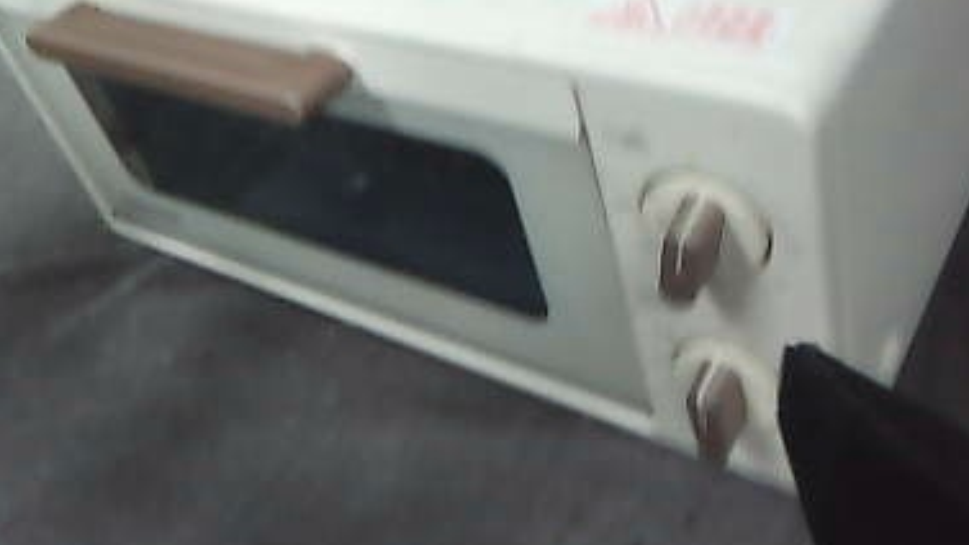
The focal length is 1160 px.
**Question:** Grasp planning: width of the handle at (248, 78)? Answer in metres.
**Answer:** 0.024 m

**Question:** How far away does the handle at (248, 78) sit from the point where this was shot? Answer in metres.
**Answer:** 0.372 m

